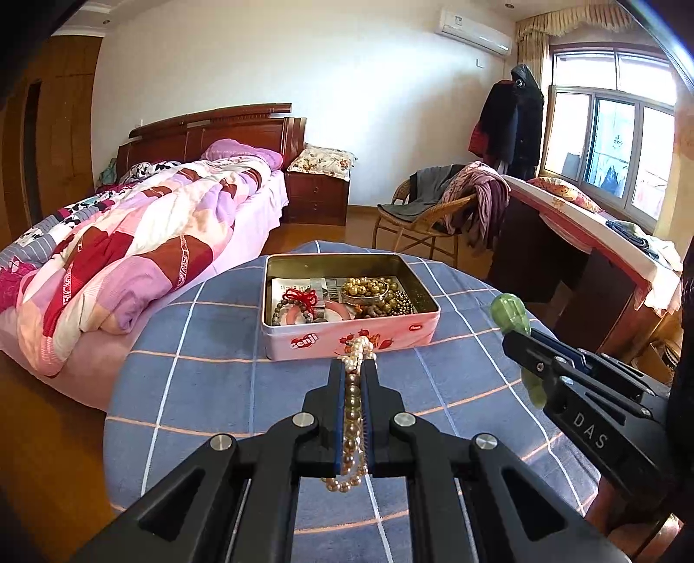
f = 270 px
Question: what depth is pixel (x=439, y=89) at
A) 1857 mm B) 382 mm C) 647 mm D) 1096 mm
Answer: A

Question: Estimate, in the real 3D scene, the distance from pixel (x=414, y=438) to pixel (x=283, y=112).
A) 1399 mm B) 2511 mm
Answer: B

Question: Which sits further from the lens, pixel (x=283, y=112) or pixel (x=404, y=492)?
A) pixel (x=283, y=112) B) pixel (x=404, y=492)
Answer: A

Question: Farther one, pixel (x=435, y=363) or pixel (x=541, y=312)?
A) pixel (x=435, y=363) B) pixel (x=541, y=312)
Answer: B

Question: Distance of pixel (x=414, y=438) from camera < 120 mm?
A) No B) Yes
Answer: B

